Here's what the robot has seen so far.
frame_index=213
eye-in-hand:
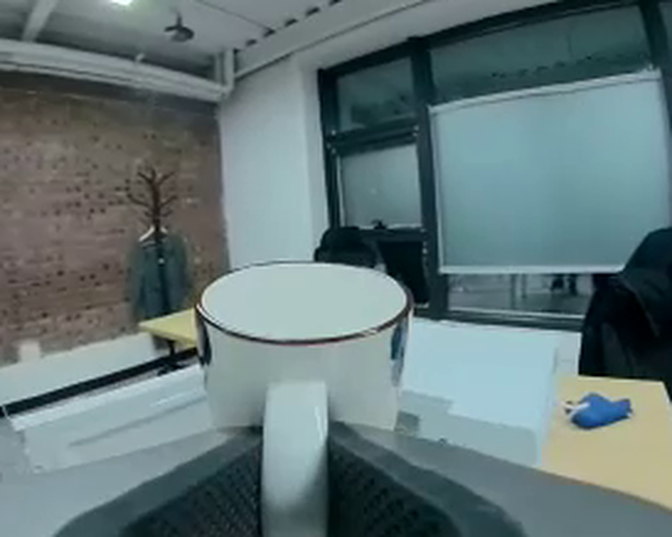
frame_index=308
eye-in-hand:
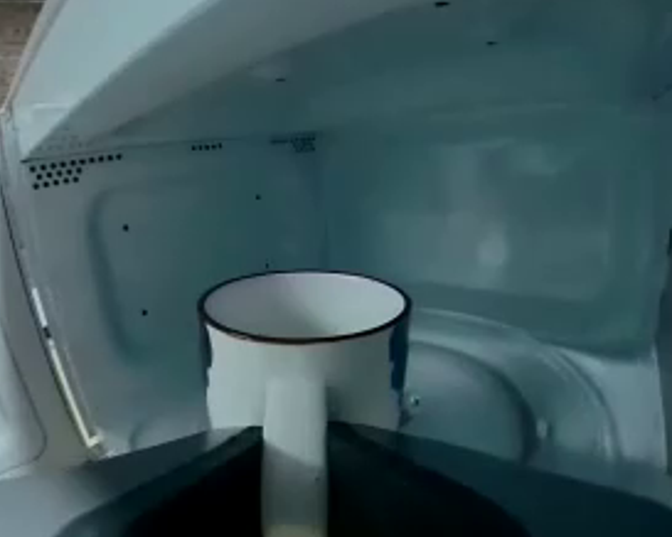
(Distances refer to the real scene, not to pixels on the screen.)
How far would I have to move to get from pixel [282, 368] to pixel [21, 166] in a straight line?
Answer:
About 0.20 m.
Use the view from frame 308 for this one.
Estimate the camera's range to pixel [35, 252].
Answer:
About 0.19 m.
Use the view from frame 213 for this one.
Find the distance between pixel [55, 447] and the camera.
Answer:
About 0.36 m.
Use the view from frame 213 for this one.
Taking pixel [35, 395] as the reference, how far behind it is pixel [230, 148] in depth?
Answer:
About 1.26 m.
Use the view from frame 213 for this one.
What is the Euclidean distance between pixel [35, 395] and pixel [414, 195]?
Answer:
About 3.40 m.
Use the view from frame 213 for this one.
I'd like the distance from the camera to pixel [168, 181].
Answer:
About 3.18 m.
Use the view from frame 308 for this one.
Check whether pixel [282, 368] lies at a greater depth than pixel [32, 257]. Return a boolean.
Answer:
False
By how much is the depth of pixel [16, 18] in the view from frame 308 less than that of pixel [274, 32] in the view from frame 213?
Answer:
1.21 m.
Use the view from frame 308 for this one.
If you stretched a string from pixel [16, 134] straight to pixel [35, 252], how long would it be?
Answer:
About 0.07 m.
